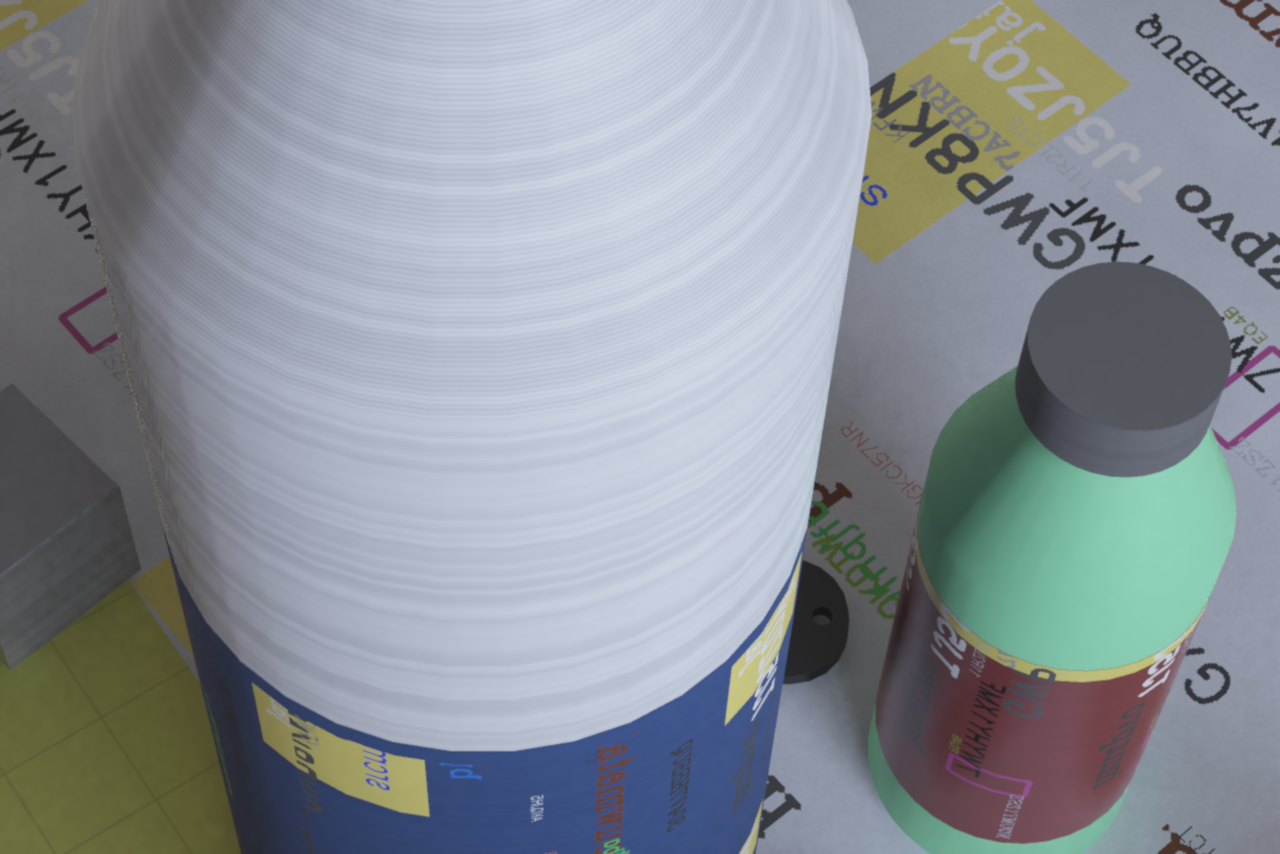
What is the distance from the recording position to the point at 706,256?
276 millimetres

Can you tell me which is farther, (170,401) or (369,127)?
(170,401)

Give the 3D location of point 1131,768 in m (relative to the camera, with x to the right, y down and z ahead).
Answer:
(0.088, 0.061, 0.483)

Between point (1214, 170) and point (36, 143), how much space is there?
10.10 inches

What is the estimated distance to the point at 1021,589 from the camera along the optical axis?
0.42 meters

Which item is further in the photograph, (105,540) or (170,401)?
(105,540)

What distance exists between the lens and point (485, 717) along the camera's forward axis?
333 mm

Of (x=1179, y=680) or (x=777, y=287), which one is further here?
(x=1179, y=680)

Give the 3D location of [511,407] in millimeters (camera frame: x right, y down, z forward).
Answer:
(-13, -2, 275)

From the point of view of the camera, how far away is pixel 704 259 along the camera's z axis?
0.28 m

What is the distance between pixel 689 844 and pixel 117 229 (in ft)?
0.49

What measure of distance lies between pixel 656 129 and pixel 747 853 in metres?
0.19

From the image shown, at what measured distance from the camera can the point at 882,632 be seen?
529 millimetres

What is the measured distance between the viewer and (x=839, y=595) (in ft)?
1.74

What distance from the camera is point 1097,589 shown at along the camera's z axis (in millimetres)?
416

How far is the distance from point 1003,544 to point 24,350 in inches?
9.18

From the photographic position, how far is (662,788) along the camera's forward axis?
368 millimetres
